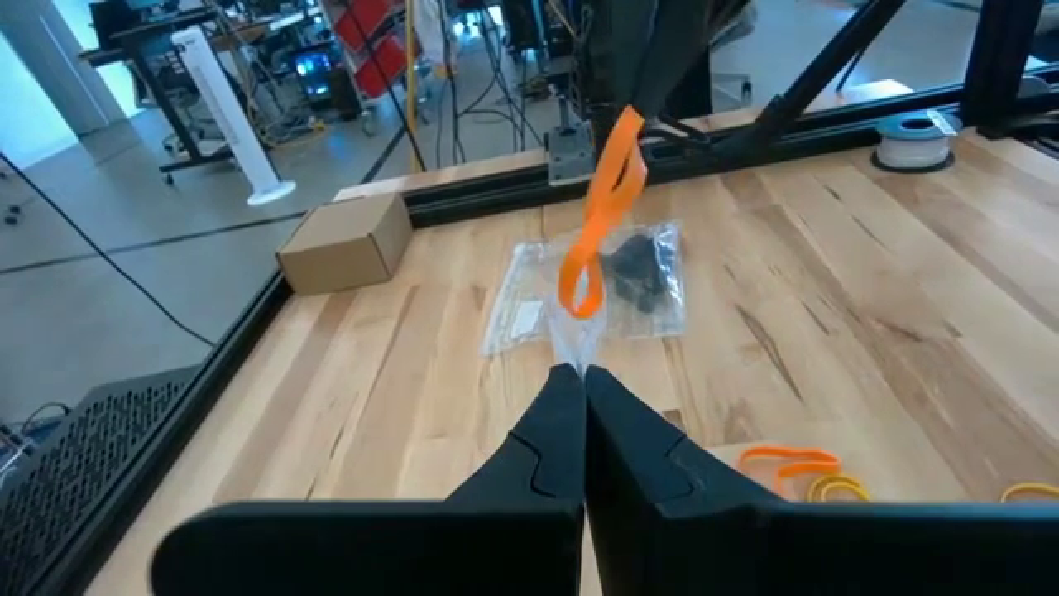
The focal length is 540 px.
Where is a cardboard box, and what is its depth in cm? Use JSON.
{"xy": [340, 254], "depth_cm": 52.0}
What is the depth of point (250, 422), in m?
0.41
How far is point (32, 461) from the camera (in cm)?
66.8
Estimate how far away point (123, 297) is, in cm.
247.8
